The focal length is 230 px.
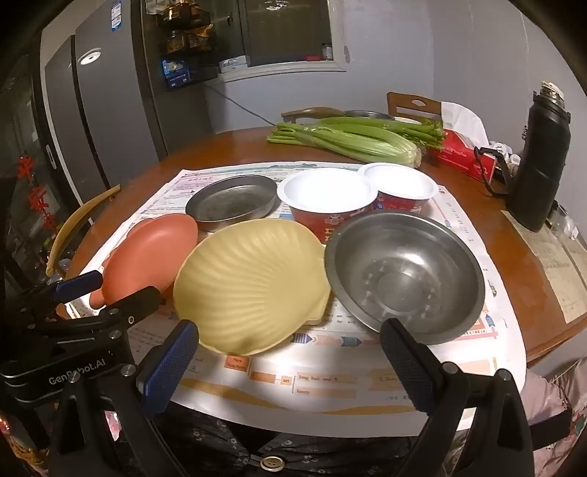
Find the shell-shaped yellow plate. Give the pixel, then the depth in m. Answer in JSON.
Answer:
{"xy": [253, 284], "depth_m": 0.211}

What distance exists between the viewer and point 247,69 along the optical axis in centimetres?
103.9

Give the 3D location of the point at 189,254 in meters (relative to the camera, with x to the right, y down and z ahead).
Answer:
(-0.102, -0.003, 0.211)

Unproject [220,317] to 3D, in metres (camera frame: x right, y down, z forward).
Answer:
(-0.061, 0.053, 0.185)

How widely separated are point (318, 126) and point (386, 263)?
389 mm

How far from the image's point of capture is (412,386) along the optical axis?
6.8cm

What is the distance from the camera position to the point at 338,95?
1.137 metres

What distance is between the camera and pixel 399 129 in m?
0.401

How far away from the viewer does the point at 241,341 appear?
167mm

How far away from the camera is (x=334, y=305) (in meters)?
0.191

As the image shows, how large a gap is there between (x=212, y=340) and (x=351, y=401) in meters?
0.114

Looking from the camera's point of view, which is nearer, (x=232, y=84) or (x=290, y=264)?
(x=290, y=264)

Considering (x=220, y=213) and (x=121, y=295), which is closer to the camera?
(x=121, y=295)

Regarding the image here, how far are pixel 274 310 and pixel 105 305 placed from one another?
7.59 inches

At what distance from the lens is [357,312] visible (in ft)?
0.453

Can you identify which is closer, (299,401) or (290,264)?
(299,401)

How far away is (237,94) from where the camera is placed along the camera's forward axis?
1.171 metres

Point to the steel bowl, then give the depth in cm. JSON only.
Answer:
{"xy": [405, 273], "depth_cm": 20.5}

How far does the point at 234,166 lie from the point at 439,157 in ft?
1.592
